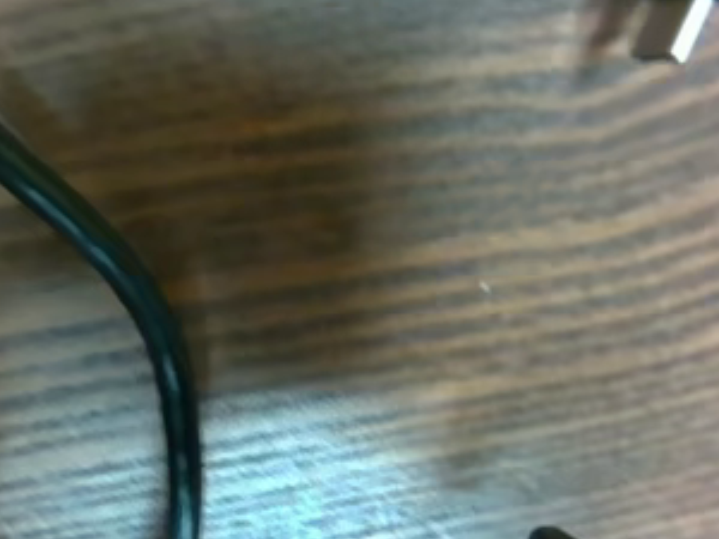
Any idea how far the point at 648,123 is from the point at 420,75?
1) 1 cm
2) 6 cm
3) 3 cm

3

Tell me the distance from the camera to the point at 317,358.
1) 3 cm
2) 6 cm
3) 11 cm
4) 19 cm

3

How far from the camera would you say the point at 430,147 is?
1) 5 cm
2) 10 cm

2

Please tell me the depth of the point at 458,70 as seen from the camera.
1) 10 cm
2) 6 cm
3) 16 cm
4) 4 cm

1

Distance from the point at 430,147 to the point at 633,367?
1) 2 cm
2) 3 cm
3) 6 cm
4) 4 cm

4

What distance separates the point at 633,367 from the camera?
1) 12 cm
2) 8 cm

1

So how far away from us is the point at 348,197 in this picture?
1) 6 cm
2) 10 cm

2

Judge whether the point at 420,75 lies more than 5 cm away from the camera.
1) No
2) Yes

2

